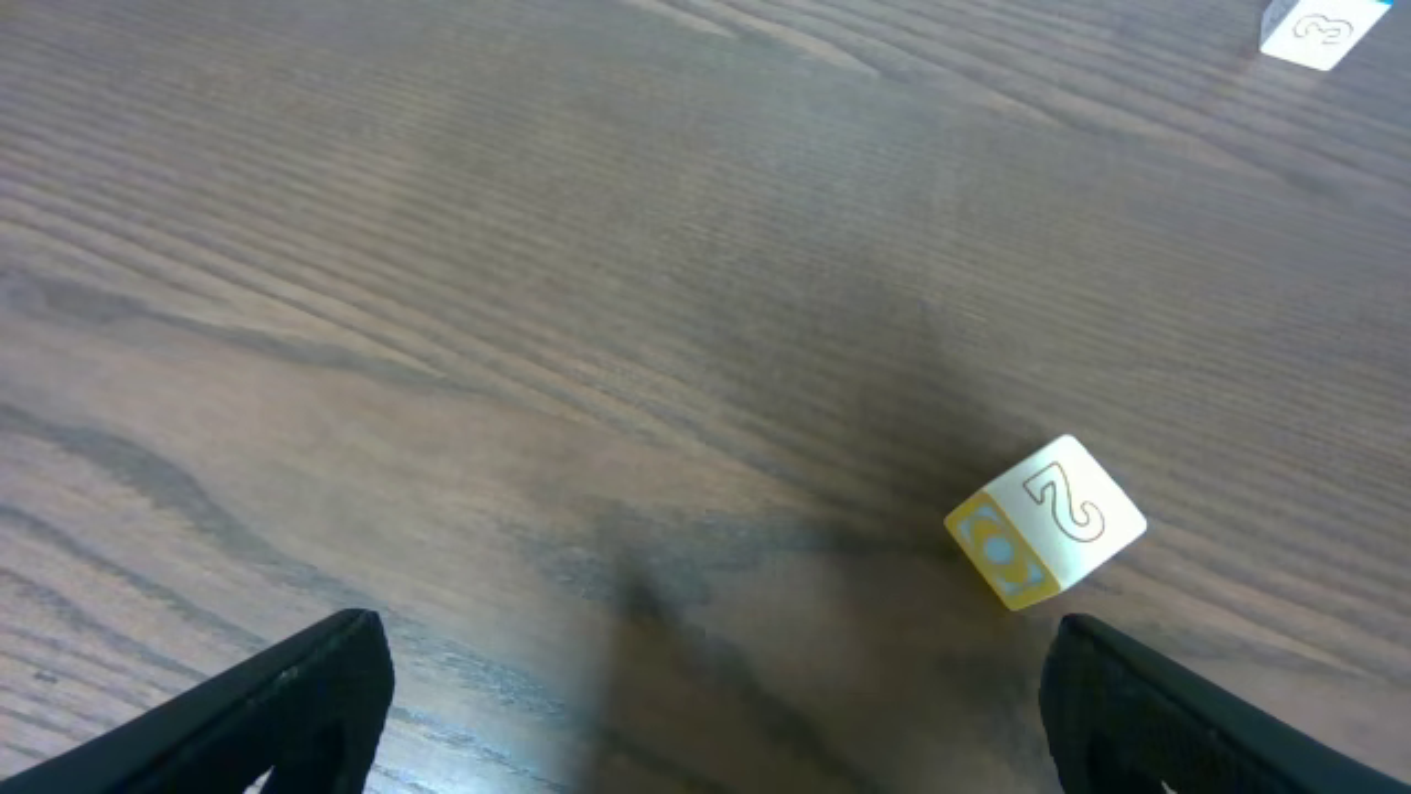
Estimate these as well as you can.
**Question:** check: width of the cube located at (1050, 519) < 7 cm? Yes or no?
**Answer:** yes

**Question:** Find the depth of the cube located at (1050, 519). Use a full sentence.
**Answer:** The distance between the lens and the cube located at (1050, 519) is 17.1 cm.

